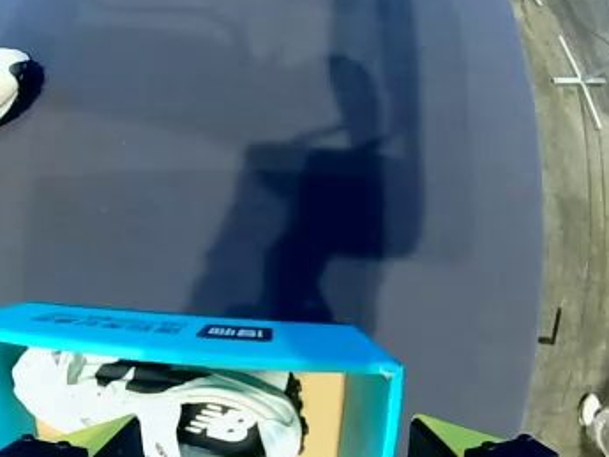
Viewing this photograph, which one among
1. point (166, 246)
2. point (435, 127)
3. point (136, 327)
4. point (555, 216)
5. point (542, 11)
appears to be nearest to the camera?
point (136, 327)

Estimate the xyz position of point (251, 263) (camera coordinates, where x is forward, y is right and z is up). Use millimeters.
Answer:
(353, -50, -33)

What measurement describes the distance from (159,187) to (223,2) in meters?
0.237

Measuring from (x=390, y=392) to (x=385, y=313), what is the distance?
0.486 ft

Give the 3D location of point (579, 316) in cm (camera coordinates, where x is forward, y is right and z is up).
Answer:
(122.9, 117.1, -31.8)

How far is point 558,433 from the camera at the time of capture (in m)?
1.168

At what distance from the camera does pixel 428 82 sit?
1.270 ft

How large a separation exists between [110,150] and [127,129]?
2.9 centimetres

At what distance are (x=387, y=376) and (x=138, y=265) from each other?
0.258 metres

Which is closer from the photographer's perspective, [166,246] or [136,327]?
[136,327]

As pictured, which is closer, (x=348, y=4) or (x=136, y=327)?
(x=136, y=327)

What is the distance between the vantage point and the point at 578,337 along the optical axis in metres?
1.220

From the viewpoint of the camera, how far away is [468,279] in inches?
14.51

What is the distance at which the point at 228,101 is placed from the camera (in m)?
0.367

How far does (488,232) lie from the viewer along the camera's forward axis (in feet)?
1.233

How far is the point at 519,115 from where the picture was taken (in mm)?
396

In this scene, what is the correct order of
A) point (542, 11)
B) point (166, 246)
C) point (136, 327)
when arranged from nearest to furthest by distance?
point (136, 327) → point (166, 246) → point (542, 11)

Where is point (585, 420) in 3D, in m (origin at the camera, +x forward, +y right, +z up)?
(1.168, 1.308, -0.799)

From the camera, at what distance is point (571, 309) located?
1.227 m

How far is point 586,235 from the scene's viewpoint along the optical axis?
49.67 inches

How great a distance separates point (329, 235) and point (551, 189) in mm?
1336

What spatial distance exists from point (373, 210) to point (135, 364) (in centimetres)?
26.3

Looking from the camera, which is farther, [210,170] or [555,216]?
[555,216]
